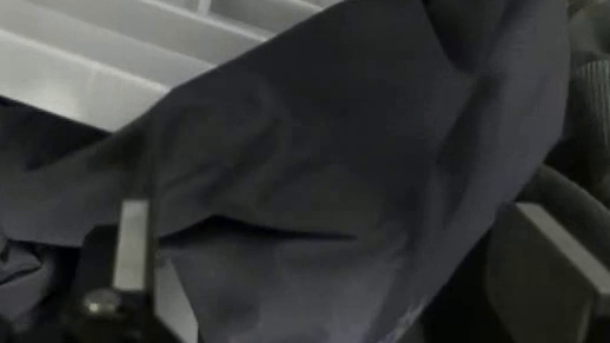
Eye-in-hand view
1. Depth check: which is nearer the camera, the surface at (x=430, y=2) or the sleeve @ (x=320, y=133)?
The closer one is the sleeve @ (x=320, y=133).
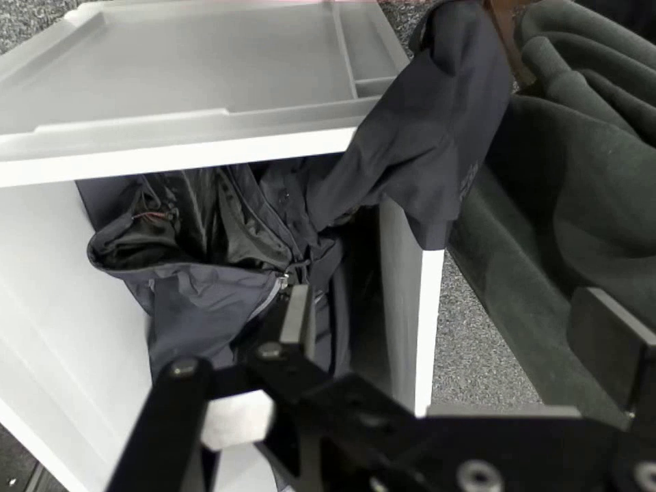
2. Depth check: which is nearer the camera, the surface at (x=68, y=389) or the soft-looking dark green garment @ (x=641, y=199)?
The closer one is the soft-looking dark green garment @ (x=641, y=199).
